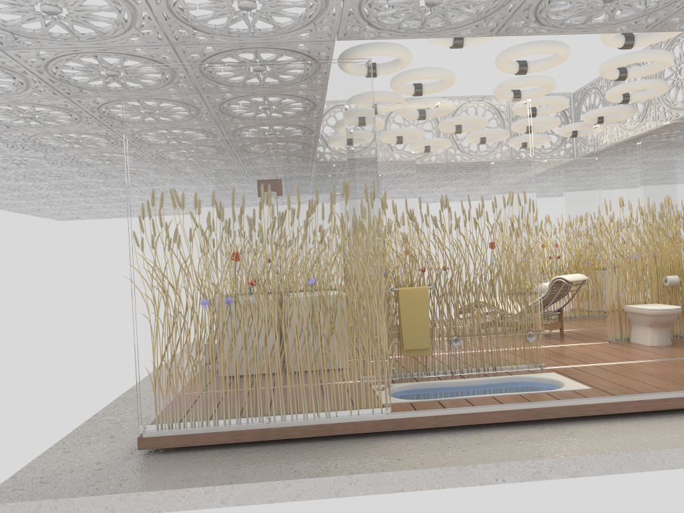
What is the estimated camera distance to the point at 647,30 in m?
4.59

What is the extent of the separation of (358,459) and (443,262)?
2315 millimetres

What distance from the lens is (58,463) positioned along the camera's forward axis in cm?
413

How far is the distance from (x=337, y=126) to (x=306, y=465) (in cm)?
235

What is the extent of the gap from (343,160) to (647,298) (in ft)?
15.5

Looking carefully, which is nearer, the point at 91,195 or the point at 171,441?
the point at 171,441

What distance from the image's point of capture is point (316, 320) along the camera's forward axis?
428 centimetres

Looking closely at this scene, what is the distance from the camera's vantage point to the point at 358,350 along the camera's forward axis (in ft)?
14.1

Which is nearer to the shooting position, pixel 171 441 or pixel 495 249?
pixel 171 441

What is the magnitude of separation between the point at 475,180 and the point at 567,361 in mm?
2096

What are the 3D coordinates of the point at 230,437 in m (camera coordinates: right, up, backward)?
(-0.80, -1.29, -4.24)

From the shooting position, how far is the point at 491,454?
383 centimetres

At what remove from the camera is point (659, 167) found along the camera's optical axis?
7.10 m

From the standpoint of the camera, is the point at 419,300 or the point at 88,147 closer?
the point at 419,300

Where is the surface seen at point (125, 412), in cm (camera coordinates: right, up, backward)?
(-203, -146, -555)

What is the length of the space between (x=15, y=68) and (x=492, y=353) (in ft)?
15.7

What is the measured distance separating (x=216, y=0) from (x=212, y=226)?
149cm

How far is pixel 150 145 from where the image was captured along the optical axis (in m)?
4.20

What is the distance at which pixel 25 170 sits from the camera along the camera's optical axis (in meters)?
9.06

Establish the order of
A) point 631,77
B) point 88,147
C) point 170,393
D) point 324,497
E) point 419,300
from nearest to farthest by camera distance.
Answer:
point 324,497 → point 170,393 → point 419,300 → point 631,77 → point 88,147

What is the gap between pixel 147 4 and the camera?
3.69 m

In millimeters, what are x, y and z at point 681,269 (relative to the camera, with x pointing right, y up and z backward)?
(4072, -156, -7102)

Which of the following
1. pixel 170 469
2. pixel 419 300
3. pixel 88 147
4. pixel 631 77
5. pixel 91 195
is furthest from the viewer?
pixel 91 195
